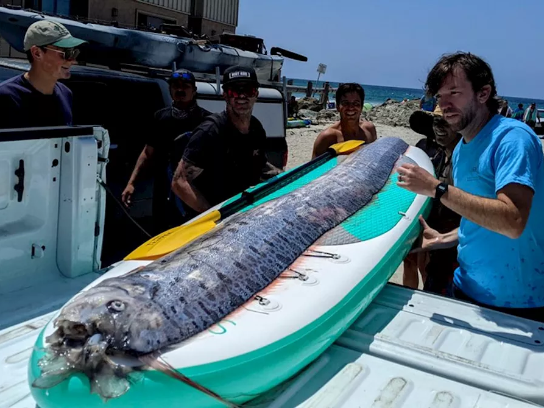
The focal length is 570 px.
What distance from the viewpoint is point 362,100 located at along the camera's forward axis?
5.37 meters

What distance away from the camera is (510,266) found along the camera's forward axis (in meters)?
2.69

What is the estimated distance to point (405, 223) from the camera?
3731mm

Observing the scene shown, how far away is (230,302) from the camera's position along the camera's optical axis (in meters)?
2.38

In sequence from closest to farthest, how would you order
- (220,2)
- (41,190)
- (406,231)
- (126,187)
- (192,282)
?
(192,282) → (41,190) → (406,231) → (126,187) → (220,2)

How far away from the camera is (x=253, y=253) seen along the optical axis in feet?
8.85

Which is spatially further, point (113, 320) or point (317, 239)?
point (317, 239)

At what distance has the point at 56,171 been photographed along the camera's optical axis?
3.00 metres

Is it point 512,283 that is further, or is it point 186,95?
point 186,95

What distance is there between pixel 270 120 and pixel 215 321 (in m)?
4.74

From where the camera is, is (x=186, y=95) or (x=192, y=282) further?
(x=186, y=95)

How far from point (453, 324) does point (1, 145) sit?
7.44 ft

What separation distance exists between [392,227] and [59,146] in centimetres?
202

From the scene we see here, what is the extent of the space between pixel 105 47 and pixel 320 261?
5.53 metres

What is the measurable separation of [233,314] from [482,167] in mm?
1297

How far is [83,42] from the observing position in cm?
412

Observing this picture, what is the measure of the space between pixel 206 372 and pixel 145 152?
3.24 meters

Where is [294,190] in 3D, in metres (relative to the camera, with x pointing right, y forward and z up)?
(0.15, 3.69, 0.09)

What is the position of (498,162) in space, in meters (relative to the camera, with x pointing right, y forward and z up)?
(1.00, 2.47, 0.18)

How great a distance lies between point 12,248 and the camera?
2.86 metres

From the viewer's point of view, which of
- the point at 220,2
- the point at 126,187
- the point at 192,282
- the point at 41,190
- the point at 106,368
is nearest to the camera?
the point at 106,368

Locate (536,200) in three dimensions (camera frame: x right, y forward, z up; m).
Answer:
(1.22, 2.58, 0.02)

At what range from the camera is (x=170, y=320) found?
2146 millimetres
